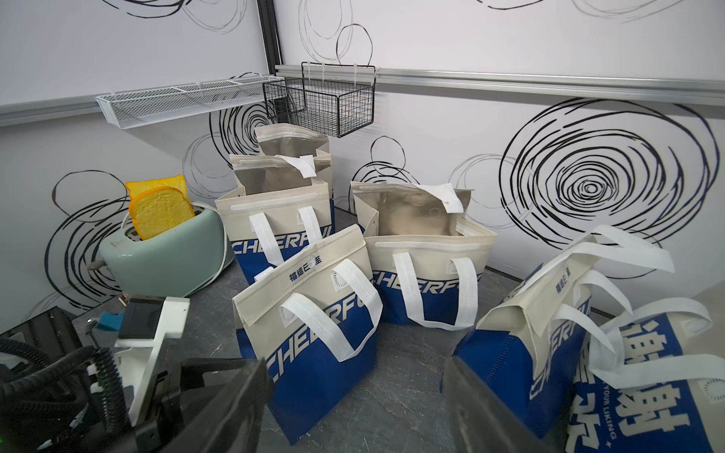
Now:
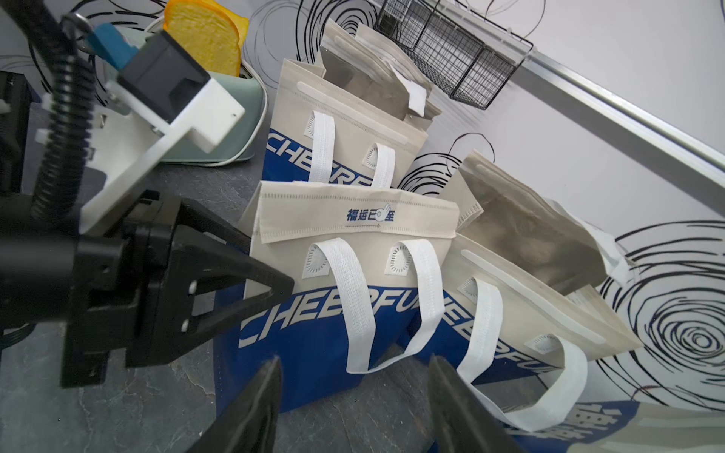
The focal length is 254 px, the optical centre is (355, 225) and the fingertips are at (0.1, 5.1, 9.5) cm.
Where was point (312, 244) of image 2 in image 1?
[279, 307]
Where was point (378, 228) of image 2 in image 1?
[315, 271]
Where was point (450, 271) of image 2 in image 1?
[380, 258]
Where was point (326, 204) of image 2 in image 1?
[274, 282]
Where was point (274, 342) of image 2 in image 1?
[293, 372]
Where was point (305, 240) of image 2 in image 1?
[274, 307]
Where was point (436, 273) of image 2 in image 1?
[359, 274]
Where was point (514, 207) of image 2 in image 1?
[400, 194]
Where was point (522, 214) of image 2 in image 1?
[408, 195]
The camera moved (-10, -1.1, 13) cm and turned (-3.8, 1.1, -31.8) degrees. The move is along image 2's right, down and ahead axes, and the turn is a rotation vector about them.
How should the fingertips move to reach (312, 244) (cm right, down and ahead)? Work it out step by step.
Match in image 1: (279, 307)
Lens distortion: small
Corrected for the turn = (279, 307) rotated by (3.8, -1.1, 31.8) degrees = (248, 237)
Shift in x = 248 − 312 = -64 px
Pixels from centre = 248 − 355 = -107 px
Depth = (focal length × move right − pixels from centre × move ahead) ÷ shift = (254 × (-10) − (-107) × 13) ÷ (-64) = (-2540 − (-1391)) ÷ (-64) = -1149 ÷ (-64) = 18.0 cm
Right of the camera ≈ -3.0 cm
Down from the camera ≈ 1.2 cm
Offset = (right, down, depth) − fingertips = (-3.0, 1.2, 18.0) − (0.1, 5.1, 9.5) = (-3.1, -3.9, 8.5) cm
Between the fingers? no
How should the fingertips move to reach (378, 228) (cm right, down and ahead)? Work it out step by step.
Match in image 1: (315, 271)
Lens distortion: small
Corrected for the turn = (315, 271) rotated by (3.8, -1.1, 31.8) degrees = (297, 226)
Shift in x = 297 − 378 = -81 px
Pixels from centre = 297 − 355 = -58 px
Depth = (focal length × move right − pixels from centre × move ahead) ÷ shift = (254 × (-10) − (-58) × 13) ÷ (-81) = (-2540 − (-754)) ÷ (-81) = -1786 ÷ (-81) = 22.0 cm
Right of the camera = (x − centre x) × depth ÷ focal length = (378 − 355) × 22.0 ÷ 254 = 2.0 cm
Down from the camera = (y − centre y) × depth ÷ focal length = (228 − 225) × 22.0 ÷ 254 = 0.3 cm
Offset = (right, down, depth) − fingertips = (2.0, 0.3, 22.0) − (0.1, 5.1, 9.5) = (1.9, -4.8, 12.5) cm
Between the fingers? no
